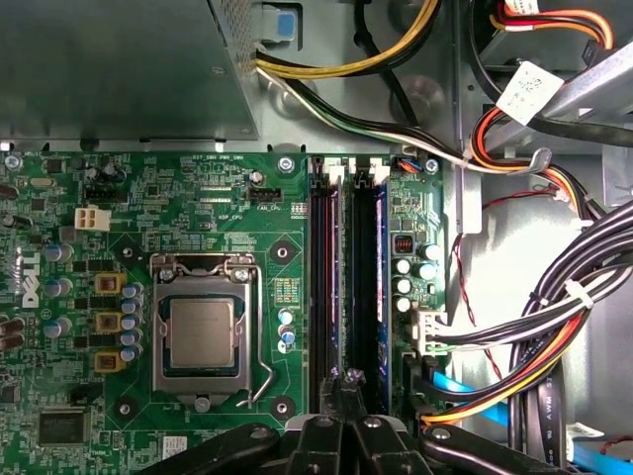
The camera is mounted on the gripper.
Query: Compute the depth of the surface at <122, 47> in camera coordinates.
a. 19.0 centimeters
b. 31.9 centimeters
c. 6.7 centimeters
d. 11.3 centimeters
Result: d
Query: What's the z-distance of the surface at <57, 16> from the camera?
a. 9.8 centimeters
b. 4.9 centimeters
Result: a
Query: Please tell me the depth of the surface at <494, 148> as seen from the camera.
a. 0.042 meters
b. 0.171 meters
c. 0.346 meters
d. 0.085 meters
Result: b
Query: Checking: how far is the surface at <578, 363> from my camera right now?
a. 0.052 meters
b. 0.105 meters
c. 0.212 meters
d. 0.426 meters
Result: c
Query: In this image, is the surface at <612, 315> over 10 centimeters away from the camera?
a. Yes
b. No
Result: a
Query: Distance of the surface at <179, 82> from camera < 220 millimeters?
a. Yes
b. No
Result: a
